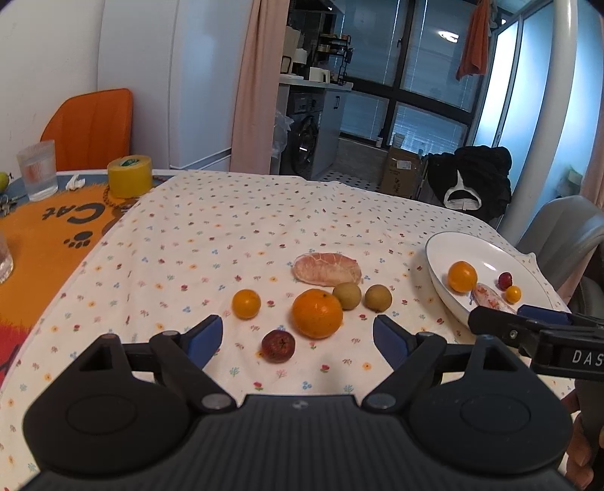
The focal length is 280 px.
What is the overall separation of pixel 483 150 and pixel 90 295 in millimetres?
1452

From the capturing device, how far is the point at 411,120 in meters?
2.39

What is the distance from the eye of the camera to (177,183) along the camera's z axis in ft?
1.41

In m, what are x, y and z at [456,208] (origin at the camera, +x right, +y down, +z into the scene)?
(0.707, -0.198, 1.108)

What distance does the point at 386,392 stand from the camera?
61 millimetres

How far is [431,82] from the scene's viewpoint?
2.10 m

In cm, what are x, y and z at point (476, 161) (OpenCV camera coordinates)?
(79.2, -40.7, 102.8)

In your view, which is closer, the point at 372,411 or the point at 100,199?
the point at 372,411

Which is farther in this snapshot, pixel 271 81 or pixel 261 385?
pixel 271 81

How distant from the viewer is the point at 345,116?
2.62m

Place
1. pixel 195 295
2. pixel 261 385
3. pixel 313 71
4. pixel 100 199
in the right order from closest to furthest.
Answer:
pixel 261 385 < pixel 195 295 < pixel 100 199 < pixel 313 71

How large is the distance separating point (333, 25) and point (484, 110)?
1669 mm

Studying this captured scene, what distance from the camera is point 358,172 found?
275.6 centimetres

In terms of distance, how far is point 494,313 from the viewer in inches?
5.49

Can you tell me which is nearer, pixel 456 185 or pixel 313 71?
pixel 456 185

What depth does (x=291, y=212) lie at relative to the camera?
0.41 meters

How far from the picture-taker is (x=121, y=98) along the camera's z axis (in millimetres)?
735

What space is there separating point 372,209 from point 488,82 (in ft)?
7.94

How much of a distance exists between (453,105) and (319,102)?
138.2 cm

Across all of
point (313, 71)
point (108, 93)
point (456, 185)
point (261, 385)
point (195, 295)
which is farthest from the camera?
point (313, 71)

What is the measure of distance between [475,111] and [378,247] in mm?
2591

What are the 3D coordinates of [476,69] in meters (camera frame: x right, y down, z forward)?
(1.250, -1.292, 1.366)

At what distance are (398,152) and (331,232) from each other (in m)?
2.33
